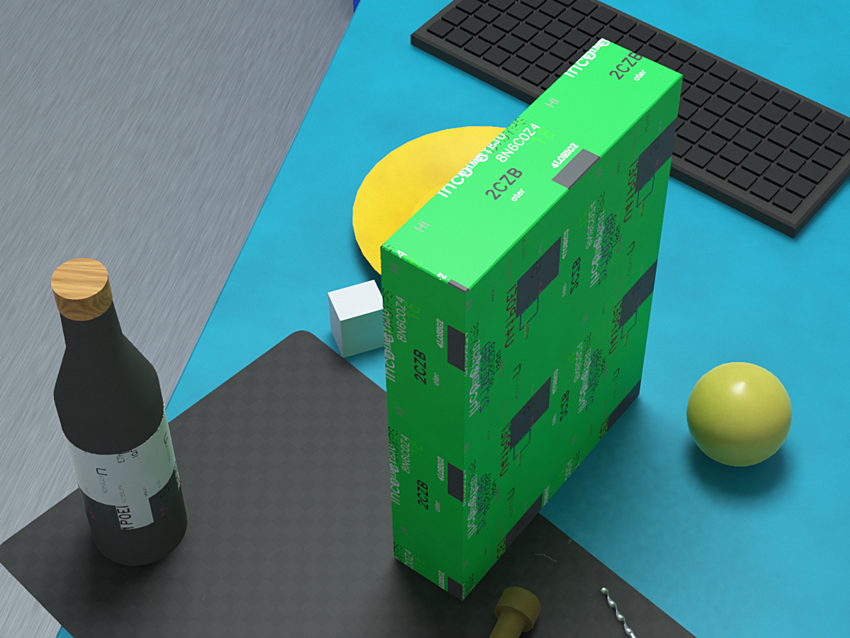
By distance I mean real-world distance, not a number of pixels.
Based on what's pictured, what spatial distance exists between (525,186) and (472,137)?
42.1 centimetres

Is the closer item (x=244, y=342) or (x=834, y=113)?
(x=244, y=342)

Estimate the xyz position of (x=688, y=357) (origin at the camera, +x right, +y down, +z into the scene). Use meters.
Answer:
(0.180, 0.026, 1.146)

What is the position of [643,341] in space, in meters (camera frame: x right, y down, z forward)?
(0.141, 0.014, 1.077)

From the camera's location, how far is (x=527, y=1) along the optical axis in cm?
137.7

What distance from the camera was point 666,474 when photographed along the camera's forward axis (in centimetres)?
108.2

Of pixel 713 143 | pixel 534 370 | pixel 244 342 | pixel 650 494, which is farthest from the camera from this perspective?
pixel 713 143

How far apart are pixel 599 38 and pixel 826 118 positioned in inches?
7.64

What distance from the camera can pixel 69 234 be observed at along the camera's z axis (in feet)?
7.81

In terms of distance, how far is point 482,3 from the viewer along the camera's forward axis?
54.18 inches

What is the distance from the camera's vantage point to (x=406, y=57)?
1.36m

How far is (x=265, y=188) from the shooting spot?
2437 mm

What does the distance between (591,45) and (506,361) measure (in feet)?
1.68

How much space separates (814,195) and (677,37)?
19.9 cm

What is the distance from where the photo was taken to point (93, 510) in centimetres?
100.6

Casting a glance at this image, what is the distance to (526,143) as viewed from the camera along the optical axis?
0.88 meters

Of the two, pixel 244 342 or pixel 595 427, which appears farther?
pixel 244 342
